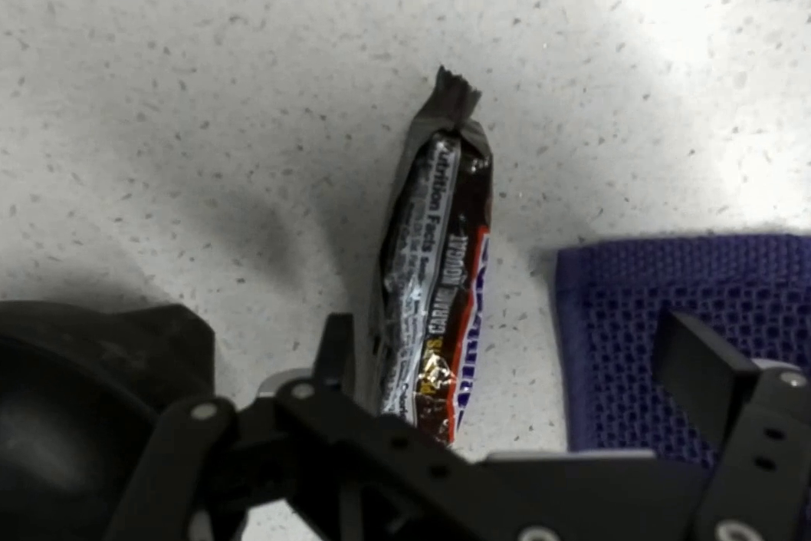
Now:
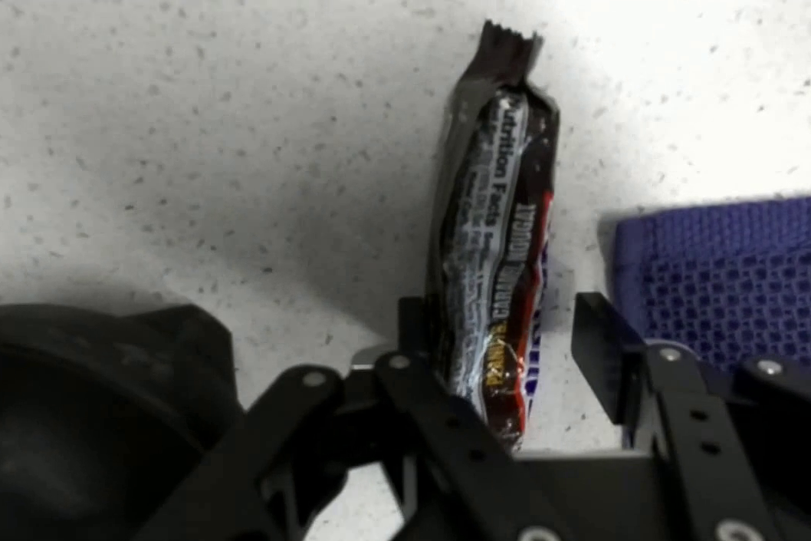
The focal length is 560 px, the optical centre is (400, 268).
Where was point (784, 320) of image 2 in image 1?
hidden
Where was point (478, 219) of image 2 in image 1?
[415, 244]
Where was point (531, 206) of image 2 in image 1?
[463, 238]
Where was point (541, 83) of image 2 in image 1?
[486, 123]
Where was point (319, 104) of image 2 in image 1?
[287, 135]
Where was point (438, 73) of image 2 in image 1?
[394, 110]
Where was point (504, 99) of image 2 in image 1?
[440, 141]
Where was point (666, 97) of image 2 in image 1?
[603, 139]
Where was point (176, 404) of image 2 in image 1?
[139, 400]
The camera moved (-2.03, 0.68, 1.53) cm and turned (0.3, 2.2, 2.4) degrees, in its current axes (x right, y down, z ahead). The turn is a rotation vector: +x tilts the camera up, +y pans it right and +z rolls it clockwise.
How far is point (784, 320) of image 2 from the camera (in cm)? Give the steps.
Match in image 1: hidden, so can't triangulate
Depth by eye ≈ 16.8 cm
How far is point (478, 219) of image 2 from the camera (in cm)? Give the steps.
Match in image 1: (415, 244)
Lens distortion: small
Without the rotation = (415, 244) rotated by (-0.3, -2.2, -2.4) degrees = (393, 247)
Shift in x = 393 - 478 = -85 px
Pixels from centre = 393 - 400 = -7 px
Depth = (focal length · move right - pixels from centre · move ahead) / shift = (560 · (-2.03) - (-7) · 1.53) / (-85) = (-1136.8 - (-10.71)) / (-85) = -1126.09 / (-85) = 13.2 cm
